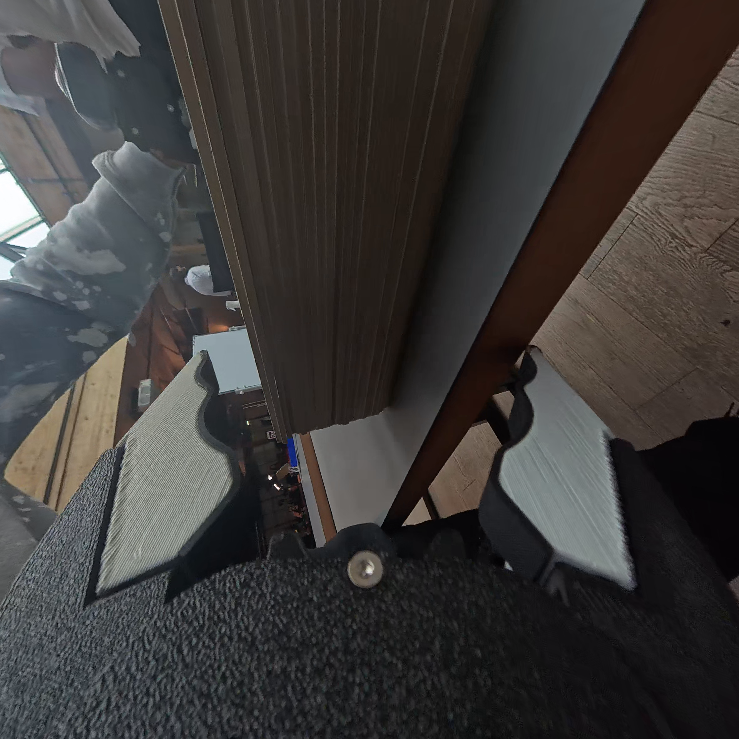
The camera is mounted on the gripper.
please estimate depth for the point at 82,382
Around 452.8 centimetres.
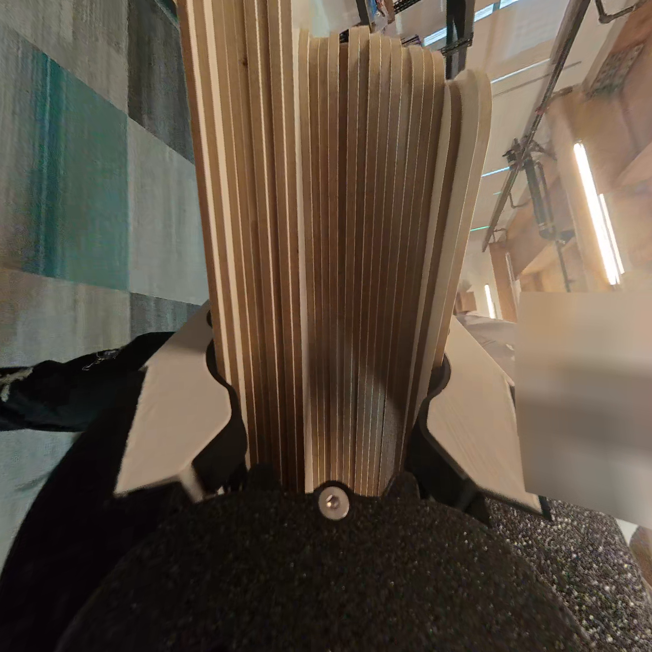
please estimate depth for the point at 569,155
Around 312.9 centimetres.
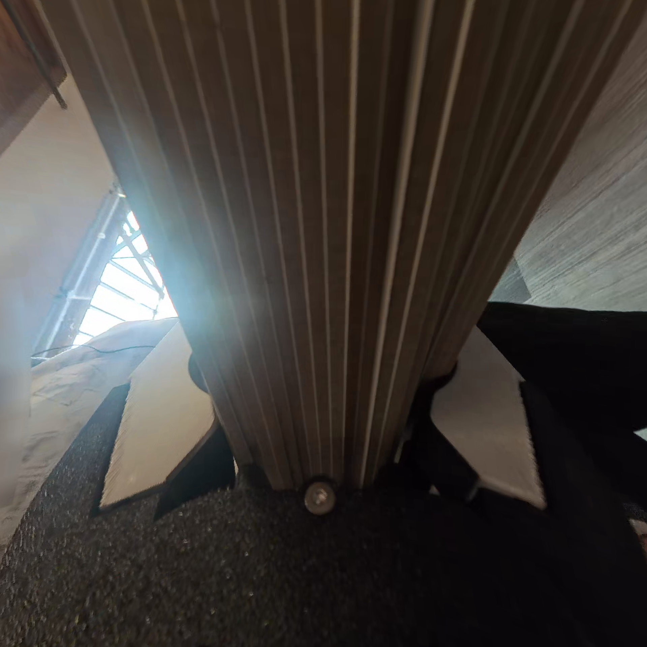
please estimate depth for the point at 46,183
Around 199.7 centimetres.
